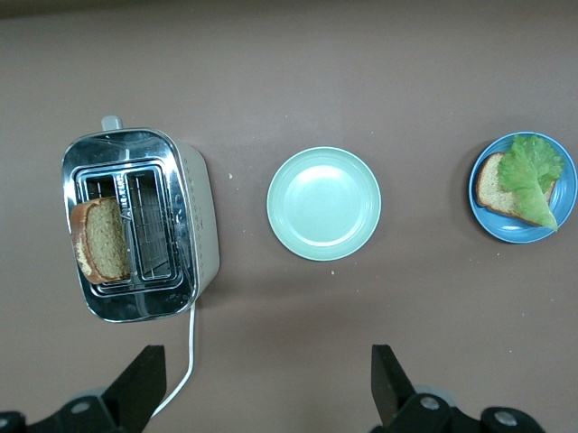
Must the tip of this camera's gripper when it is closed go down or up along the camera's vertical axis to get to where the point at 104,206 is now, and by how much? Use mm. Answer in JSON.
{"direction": "up", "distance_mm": 80}

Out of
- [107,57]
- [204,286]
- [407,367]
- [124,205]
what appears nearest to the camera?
[124,205]

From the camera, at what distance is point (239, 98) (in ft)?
2.004

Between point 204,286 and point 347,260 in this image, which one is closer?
point 204,286

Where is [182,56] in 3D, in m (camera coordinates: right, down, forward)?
(-0.189, -0.285, 0.602)

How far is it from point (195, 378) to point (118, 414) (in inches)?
23.55

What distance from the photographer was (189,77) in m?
0.605

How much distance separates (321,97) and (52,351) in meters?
0.671

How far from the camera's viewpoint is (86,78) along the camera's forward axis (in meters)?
0.600

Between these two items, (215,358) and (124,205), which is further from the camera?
(215,358)

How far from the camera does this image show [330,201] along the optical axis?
2.043 ft

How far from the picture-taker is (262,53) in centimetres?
60.6

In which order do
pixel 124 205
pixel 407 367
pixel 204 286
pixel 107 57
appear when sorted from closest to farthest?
pixel 124 205 → pixel 204 286 → pixel 107 57 → pixel 407 367

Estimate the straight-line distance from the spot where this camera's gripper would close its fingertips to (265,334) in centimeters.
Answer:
50.6

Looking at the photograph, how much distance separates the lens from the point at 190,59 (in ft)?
1.978

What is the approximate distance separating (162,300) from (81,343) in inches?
12.33

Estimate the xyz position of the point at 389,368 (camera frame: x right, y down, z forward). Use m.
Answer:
(0.035, 0.054, 0.126)

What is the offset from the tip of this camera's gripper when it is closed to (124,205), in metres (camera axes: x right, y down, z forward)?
(-0.201, -0.081, 0.274)

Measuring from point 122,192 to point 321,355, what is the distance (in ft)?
1.475

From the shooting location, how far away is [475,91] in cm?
62.2

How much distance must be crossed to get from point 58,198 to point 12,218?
90 mm

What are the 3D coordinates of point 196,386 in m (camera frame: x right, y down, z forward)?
(-0.179, 0.311, 0.650)

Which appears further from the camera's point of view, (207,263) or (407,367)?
(407,367)

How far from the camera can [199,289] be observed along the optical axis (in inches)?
18.44

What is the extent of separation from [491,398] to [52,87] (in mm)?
988

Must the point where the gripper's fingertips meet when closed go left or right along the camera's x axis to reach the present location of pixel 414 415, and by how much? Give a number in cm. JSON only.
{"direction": "right", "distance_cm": 4.5}

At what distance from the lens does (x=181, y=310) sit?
17.93 inches
